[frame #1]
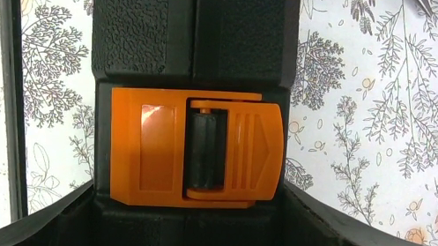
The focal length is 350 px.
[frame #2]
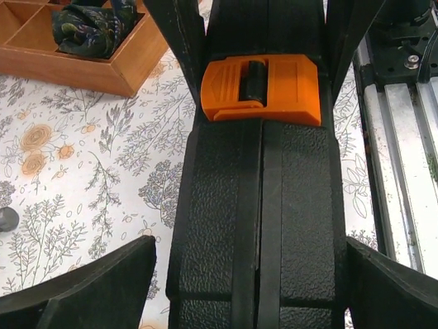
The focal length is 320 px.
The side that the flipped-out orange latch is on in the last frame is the right.
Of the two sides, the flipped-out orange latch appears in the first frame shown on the left.
